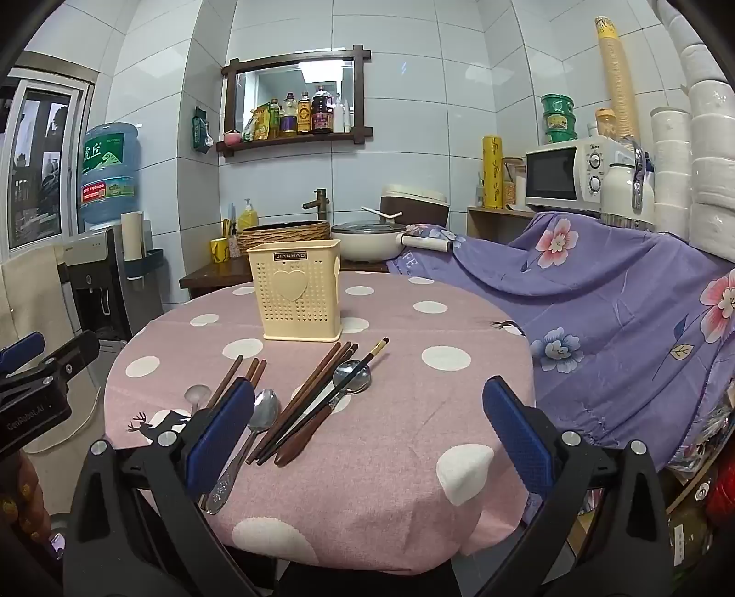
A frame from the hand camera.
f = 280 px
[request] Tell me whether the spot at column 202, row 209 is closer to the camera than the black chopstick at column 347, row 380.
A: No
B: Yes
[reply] A: No
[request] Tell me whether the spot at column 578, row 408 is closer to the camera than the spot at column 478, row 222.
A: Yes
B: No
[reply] A: Yes
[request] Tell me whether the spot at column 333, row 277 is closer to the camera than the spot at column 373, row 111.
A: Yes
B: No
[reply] A: Yes
